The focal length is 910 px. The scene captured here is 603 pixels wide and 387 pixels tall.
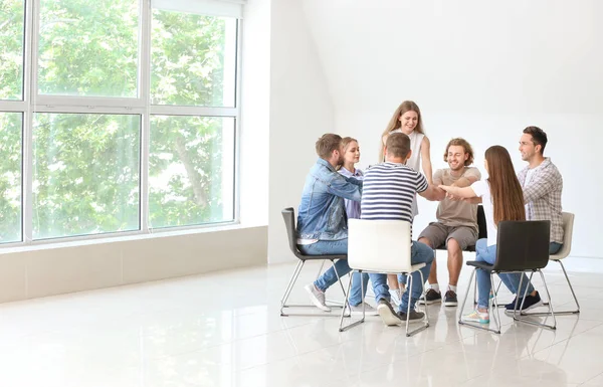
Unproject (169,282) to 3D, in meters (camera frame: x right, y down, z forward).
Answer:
(-1.06, 0.72, 7.30)

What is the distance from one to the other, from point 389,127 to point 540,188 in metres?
1.16

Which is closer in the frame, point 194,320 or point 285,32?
point 194,320

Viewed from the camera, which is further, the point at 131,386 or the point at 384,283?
the point at 384,283

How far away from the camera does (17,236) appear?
22.7 ft

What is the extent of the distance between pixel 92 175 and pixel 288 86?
7.06 feet

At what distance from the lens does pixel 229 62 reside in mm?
8523

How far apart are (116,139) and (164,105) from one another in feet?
1.96

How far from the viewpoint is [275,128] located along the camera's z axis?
848cm

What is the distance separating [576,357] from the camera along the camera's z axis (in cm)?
498

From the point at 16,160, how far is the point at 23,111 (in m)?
0.37

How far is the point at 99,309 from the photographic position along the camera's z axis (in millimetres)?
6191

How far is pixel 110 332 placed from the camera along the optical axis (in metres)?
5.46

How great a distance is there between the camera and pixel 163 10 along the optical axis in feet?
25.7

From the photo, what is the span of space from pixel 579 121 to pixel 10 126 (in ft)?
15.8

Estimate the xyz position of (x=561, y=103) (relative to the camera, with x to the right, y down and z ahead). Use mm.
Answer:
(2304, -802, 8086)

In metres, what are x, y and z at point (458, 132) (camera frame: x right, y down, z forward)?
(1.50, -0.59, 8.70)

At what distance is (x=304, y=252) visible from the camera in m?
5.93

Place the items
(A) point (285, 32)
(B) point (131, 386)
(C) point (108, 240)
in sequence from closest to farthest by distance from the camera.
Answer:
1. (B) point (131, 386)
2. (C) point (108, 240)
3. (A) point (285, 32)

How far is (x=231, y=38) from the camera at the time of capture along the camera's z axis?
8516 millimetres

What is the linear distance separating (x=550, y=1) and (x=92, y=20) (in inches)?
144

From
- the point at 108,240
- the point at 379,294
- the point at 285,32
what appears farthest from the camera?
the point at 285,32
